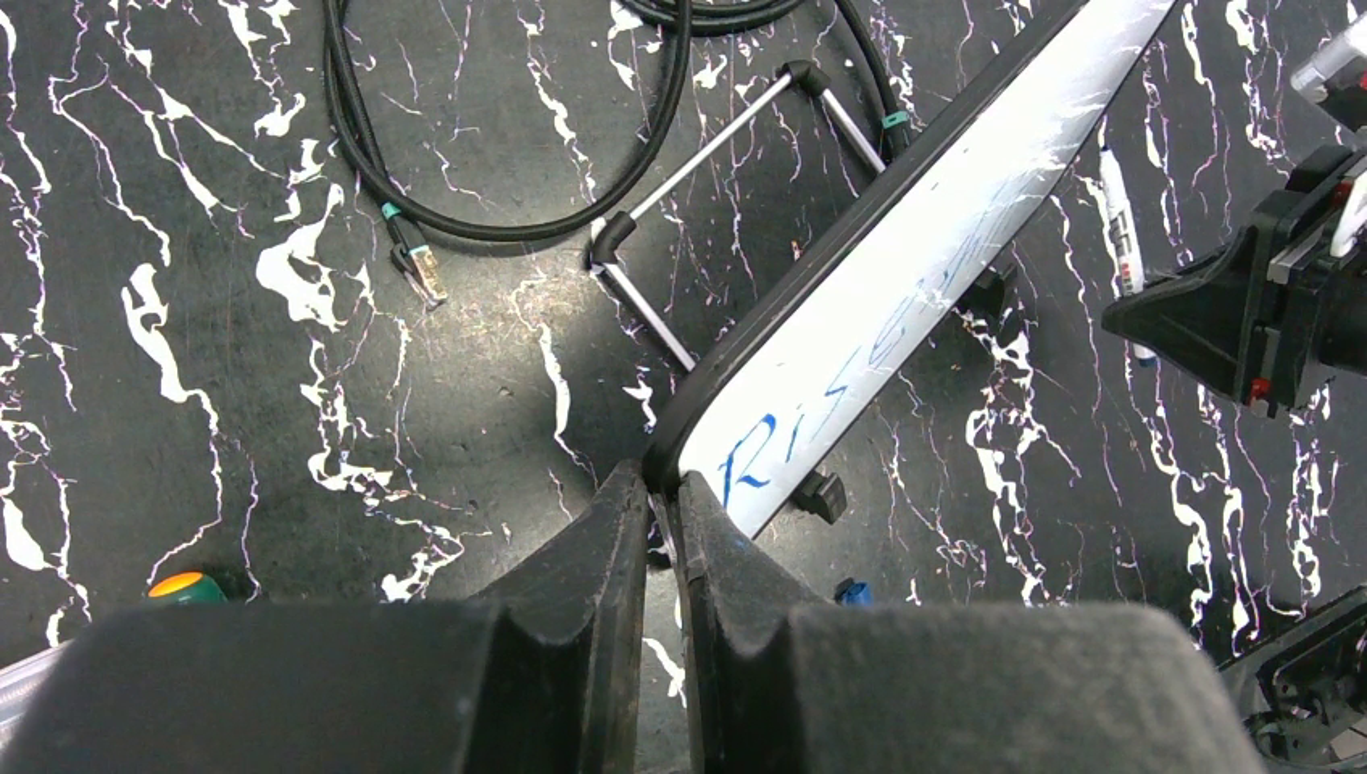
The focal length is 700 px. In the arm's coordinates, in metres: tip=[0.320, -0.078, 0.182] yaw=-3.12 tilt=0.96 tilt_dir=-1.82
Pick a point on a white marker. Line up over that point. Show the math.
White marker: pixel (1117, 200)
Spot straight below the gripper: (531, 447)
Gap right in the image ≈ 0.351 m
Gap up in the image ≈ 0.144 m
Image right, in the arm's axes = (cos(yaw), sin(yaw)) = (cos(-3.12), sin(-3.12)) = (-1.000, -0.022)
Image up, in the arm's axes = (-sin(yaw), cos(yaw)) = (0.022, -1.000)
Move = gap right * image right + gap up * image up = 0.351 * (-1.000, -0.022) + 0.144 * (0.022, -1.000) = (-0.348, -0.152) m
New position = tip + move = (0.320, -0.078) + (-0.348, -0.152) = (-0.028, -0.230) m
Length of the move = sqrt((-0.348)^2 + (-0.152)^2) = 0.380 m
Already lined up (within 0.02 m)? 0.380 >= 0.02, so no
